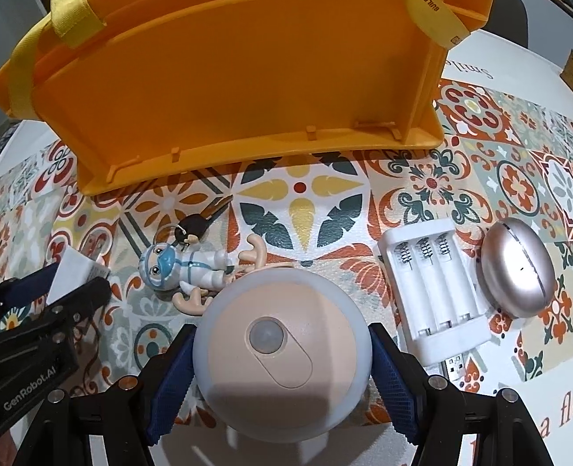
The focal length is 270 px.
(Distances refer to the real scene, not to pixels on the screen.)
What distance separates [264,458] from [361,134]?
20.4cm

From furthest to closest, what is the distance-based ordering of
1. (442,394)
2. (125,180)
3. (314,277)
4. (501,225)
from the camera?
(125,180), (501,225), (314,277), (442,394)

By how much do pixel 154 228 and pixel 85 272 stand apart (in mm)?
57

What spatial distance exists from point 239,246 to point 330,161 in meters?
0.085

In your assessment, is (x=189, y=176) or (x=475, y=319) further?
(x=189, y=176)

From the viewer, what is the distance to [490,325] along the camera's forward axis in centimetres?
12.4

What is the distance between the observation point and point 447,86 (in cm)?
22.7

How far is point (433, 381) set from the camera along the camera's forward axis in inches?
2.71

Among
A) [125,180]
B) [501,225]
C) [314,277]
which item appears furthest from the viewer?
[125,180]

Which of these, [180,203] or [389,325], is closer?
[389,325]

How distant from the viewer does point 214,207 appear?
17.5 centimetres

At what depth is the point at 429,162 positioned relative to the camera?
0.179 metres

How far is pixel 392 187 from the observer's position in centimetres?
17.1

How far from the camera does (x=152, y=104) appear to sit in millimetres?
135

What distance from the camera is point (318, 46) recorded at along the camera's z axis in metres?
0.113

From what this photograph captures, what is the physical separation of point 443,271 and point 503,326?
0.193 ft

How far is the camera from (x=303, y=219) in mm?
165

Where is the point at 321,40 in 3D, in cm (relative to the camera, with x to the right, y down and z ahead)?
(1.7, -9.5, 11.0)

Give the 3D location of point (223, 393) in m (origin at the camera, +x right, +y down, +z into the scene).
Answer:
(-0.022, 0.057, 0.083)

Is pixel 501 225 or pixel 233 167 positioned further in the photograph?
pixel 233 167

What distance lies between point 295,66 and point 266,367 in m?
0.141

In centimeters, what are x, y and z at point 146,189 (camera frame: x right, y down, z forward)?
(-10.8, -3.5, 19.0)

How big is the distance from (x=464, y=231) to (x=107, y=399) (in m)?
0.203
